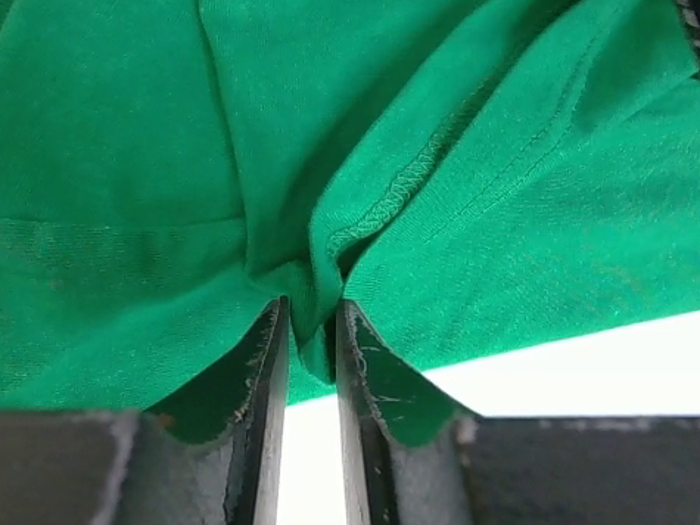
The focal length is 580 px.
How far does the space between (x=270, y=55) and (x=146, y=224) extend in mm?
54

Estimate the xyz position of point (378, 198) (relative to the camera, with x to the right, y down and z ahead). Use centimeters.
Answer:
(0.7, -1.7, 15.7)

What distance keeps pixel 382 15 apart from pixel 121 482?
146 mm

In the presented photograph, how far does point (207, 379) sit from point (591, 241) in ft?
0.61

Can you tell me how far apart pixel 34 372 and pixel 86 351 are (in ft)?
0.04

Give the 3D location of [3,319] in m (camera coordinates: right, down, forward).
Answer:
(-0.080, 0.013, 0.127)

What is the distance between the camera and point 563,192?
217 millimetres

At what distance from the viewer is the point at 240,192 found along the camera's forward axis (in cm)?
15.4

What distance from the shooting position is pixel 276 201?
155mm

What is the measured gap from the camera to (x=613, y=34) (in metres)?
0.17

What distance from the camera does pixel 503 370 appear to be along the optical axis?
0.783ft

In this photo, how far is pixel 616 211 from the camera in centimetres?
23.4

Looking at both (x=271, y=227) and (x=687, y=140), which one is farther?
(x=687, y=140)

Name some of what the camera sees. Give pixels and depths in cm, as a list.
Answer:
- green cloth [136,108]: 13.4 cm

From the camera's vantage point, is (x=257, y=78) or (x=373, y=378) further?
(x=257, y=78)

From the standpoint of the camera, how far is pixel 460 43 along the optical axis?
15.7 centimetres

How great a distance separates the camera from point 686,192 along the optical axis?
0.800 ft
